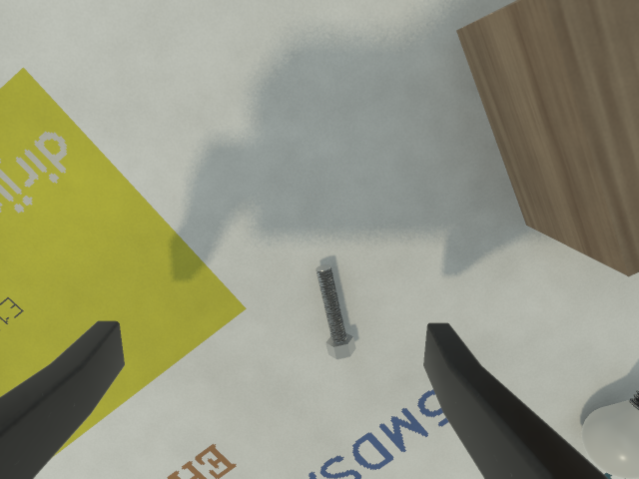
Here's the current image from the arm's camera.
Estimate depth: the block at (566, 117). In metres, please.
0.114
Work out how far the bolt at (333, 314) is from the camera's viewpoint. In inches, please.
6.7
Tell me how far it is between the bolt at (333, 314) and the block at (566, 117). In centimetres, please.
9.8
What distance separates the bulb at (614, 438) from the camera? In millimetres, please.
177
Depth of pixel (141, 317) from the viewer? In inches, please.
6.9
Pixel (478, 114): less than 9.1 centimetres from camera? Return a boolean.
false
